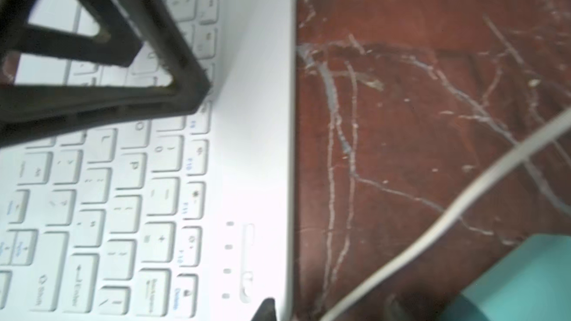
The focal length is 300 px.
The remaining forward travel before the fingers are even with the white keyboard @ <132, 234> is 31 millimeters.
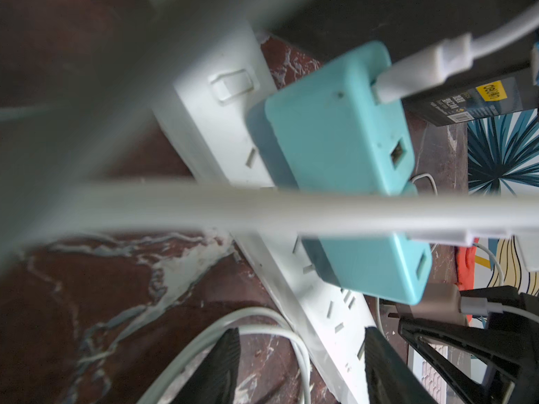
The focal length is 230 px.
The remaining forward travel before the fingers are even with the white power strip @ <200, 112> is 18 millimeters.
